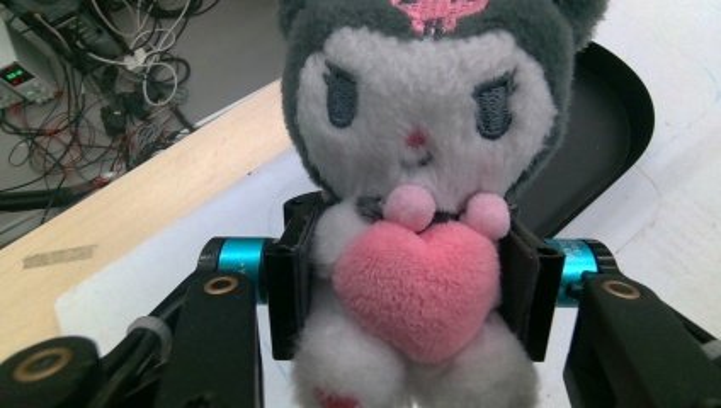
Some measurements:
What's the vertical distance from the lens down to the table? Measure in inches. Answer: The lens's height over the table is 11.9in.
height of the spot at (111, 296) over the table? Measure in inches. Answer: Relative to the table, the height of the spot at (111, 296) is 0.6in.
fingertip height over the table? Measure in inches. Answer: The tool tip's height over the table is 7.7in.
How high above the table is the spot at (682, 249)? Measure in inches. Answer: Relative to the table, the height of the spot at (682, 249) is 0.0in.
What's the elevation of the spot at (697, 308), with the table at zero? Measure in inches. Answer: The spot at (697, 308) is 0.0in above the table.
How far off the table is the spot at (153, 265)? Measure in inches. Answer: Relative to the table, the height of the spot at (153, 265) is 0.6in.
